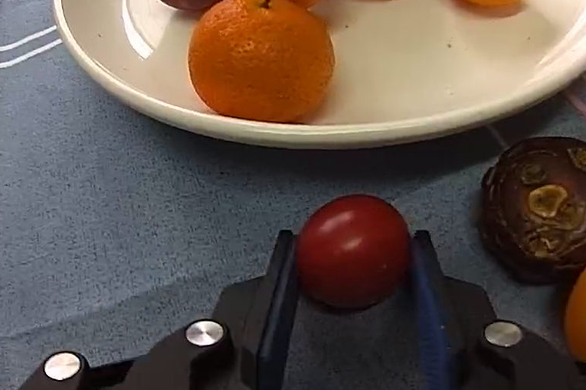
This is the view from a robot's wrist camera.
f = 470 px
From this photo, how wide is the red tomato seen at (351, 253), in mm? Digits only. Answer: 27
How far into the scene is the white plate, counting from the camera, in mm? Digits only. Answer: 165
